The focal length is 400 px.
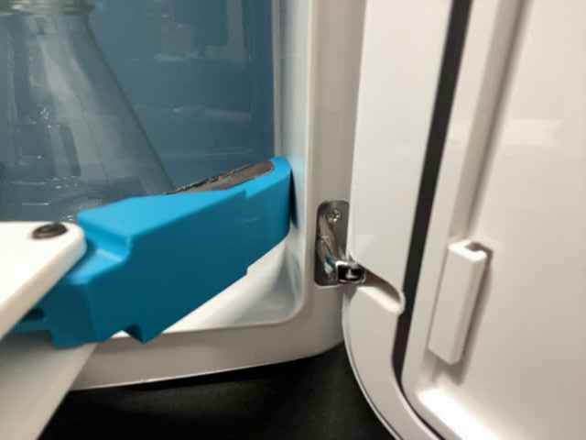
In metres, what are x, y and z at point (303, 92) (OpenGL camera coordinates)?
(0.005, 0.042, -0.130)

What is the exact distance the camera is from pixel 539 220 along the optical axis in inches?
3.24

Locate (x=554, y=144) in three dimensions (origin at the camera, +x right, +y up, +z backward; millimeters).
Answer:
(51, 15, -77)

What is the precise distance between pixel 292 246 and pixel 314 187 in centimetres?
3.5

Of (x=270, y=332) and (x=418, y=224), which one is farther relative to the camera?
(x=270, y=332)

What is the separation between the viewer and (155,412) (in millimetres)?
153

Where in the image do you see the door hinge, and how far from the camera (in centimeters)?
[333,255], 13.8 centimeters

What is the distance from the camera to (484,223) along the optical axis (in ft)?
0.307

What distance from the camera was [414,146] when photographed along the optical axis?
101 millimetres

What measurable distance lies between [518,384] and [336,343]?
0.268 feet

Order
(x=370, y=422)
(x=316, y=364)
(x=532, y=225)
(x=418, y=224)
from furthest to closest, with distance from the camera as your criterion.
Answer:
(x=316, y=364)
(x=370, y=422)
(x=418, y=224)
(x=532, y=225)

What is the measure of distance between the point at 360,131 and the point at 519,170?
4.7 cm

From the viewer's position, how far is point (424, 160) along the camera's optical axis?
0.099 metres

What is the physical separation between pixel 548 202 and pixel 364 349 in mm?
80

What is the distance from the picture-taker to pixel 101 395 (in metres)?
0.161

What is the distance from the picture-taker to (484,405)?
0.104 meters

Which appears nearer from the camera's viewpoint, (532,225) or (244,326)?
(532,225)

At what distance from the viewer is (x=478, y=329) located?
10.1 cm
